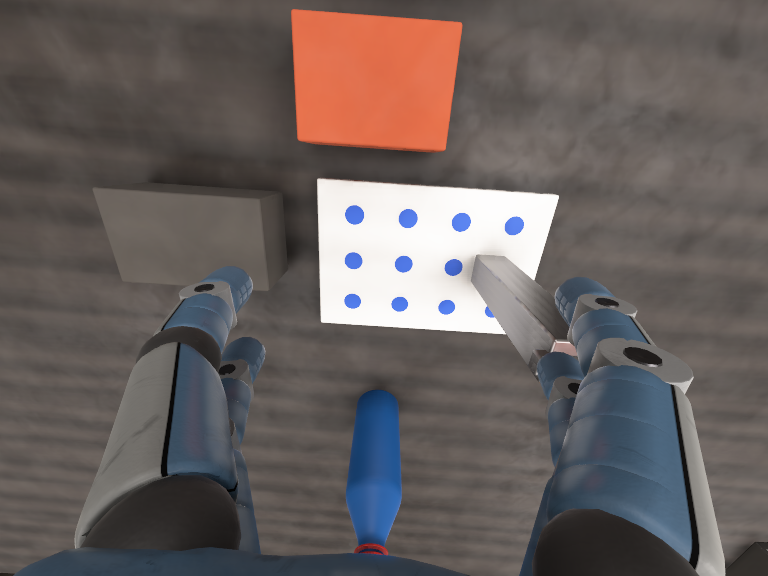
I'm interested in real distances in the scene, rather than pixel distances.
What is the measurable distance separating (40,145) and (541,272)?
1.611 ft

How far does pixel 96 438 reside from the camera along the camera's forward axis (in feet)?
1.370

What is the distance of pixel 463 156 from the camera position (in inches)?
10.28

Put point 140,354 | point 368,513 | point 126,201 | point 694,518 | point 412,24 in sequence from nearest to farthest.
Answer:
point 694,518, point 140,354, point 412,24, point 126,201, point 368,513

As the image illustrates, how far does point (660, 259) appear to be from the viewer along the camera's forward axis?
297mm

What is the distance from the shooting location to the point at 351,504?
0.261 meters

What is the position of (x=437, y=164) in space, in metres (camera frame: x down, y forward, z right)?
(-0.112, 0.264, 0.049)

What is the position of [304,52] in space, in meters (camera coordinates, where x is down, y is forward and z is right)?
(-0.156, 0.192, -0.053)

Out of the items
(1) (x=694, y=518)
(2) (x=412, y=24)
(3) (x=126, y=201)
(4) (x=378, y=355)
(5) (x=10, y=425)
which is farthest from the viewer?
(5) (x=10, y=425)

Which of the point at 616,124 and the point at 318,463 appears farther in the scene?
the point at 318,463

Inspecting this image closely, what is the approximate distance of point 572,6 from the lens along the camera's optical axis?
0.218 meters

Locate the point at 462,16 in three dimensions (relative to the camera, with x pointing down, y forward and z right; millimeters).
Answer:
(-207, 222, 60)

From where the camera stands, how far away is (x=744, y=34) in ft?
0.733

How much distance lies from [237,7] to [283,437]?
1.532 feet

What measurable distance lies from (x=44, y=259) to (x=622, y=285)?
2.015ft

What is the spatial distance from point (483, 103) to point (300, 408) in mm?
399

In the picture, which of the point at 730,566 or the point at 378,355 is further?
the point at 730,566

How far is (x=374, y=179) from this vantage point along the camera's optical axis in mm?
270

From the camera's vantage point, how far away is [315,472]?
44.1 centimetres

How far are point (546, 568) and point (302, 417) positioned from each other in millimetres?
406

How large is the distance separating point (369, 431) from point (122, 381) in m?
0.328

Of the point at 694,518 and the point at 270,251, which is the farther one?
the point at 270,251

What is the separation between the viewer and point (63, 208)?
0.285 meters
